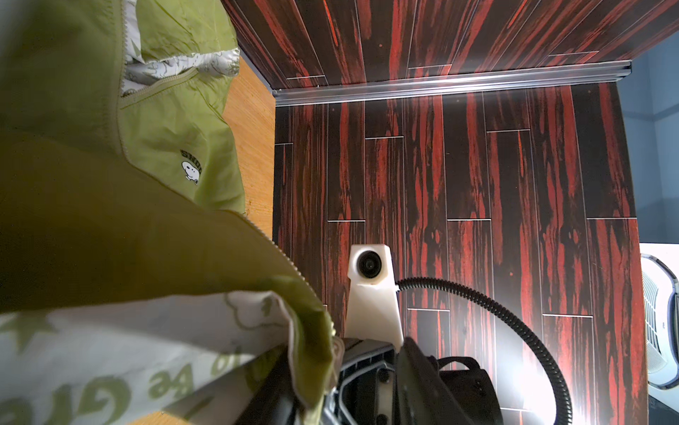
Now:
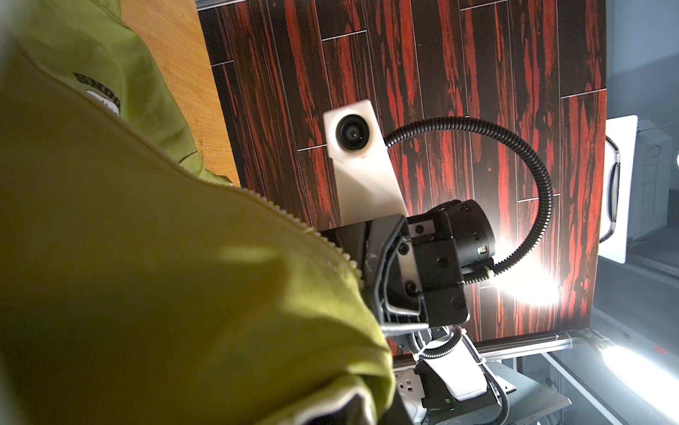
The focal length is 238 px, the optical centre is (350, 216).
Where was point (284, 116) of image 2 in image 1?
[322, 191]
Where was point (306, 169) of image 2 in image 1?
[332, 239]
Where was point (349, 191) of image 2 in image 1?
moved
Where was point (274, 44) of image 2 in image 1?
[326, 136]
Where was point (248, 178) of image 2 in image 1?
[280, 236]
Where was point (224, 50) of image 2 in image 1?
[288, 135]
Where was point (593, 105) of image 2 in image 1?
[623, 231]
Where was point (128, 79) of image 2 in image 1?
[213, 155]
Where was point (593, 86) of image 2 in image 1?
[621, 213]
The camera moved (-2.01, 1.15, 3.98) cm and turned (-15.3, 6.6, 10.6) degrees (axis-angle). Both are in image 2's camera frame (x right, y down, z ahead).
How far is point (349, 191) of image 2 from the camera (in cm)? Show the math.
Same point in image 1: it moved, so can't triangulate
Estimated depth ≈ 15.6 cm
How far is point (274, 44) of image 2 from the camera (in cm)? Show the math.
Same point in image 1: (326, 136)
Lens distortion: small, but non-square pixels can throw off triangulation
Estimated depth ≈ 57.7 cm
